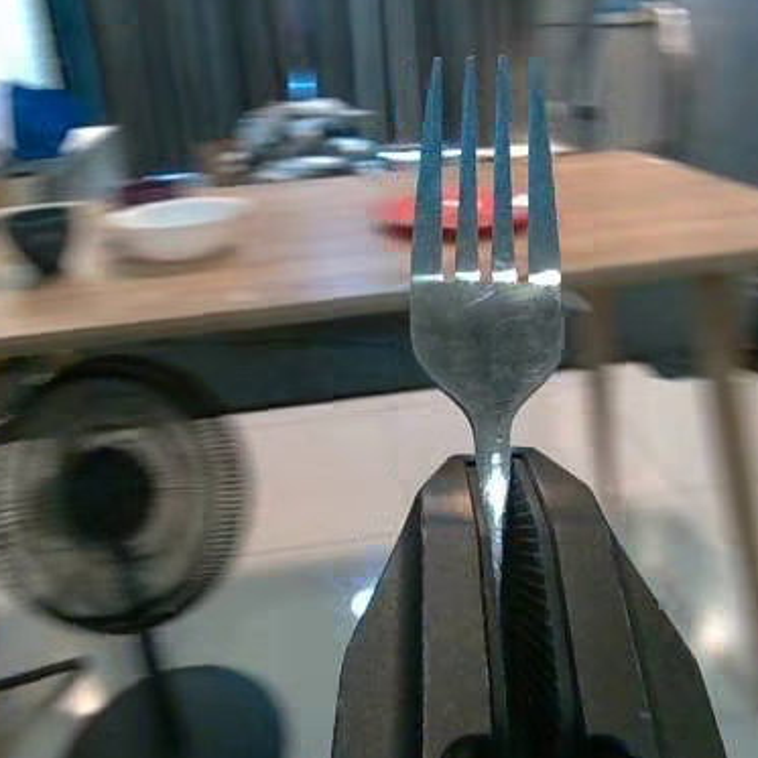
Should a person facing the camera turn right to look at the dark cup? yes
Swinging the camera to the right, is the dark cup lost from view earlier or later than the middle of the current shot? earlier
